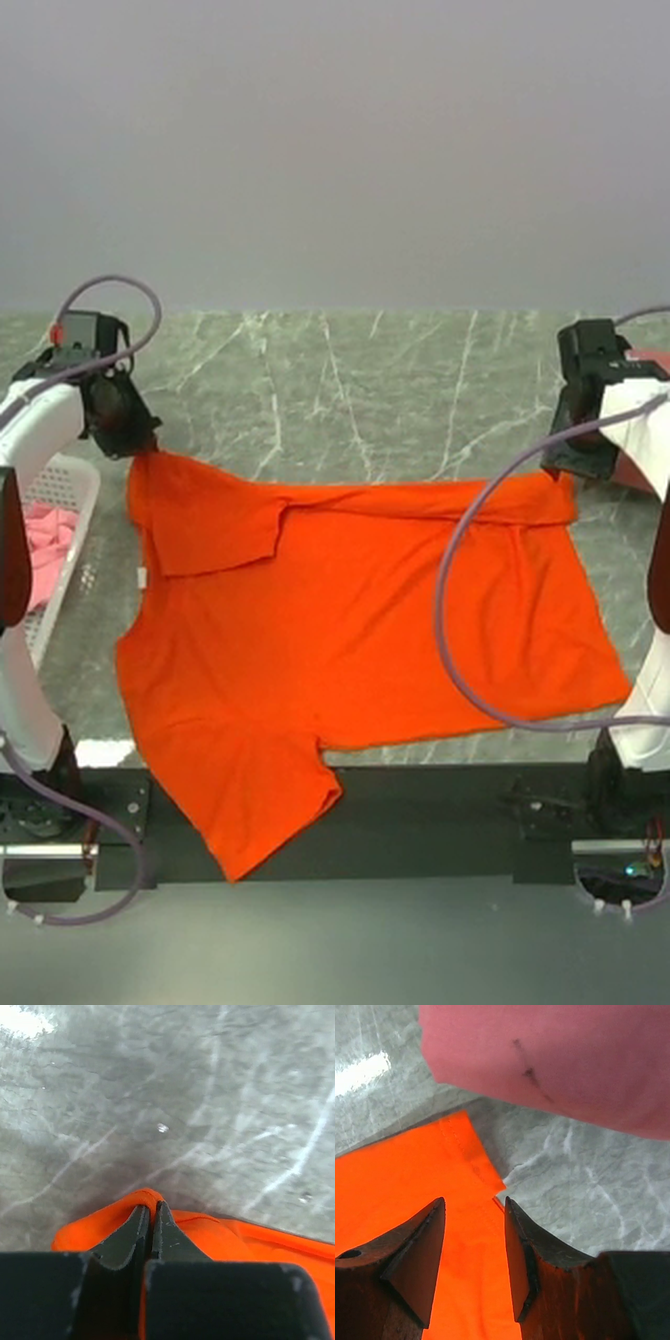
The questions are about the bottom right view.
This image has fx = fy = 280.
0.057 m forward along the gripper axis — would that still leave it short of the salmon-pink t-shirt at x=569, y=1061? Nope
Relative to my gripper, is the salmon-pink t-shirt at x=569, y=1061 on the left or the right? Right
